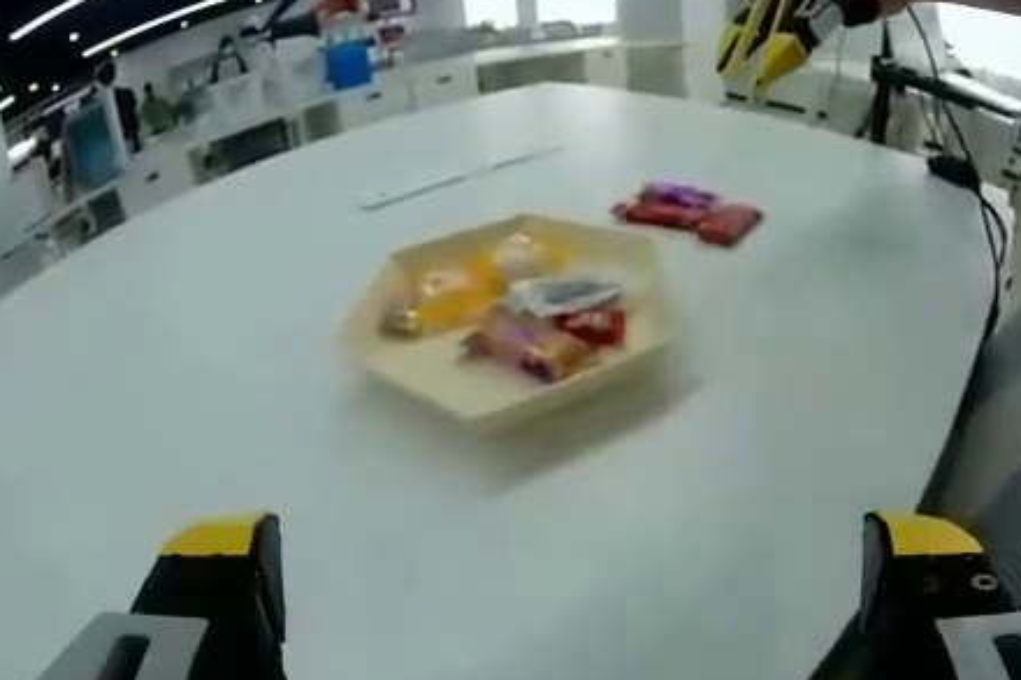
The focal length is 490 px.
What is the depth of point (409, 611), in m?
0.160
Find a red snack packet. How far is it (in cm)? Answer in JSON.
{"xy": [725, 228], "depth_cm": 40.1}
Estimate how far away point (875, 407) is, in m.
0.232
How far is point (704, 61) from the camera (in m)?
3.915
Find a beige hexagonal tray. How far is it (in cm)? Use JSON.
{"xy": [595, 247], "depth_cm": 36.6}
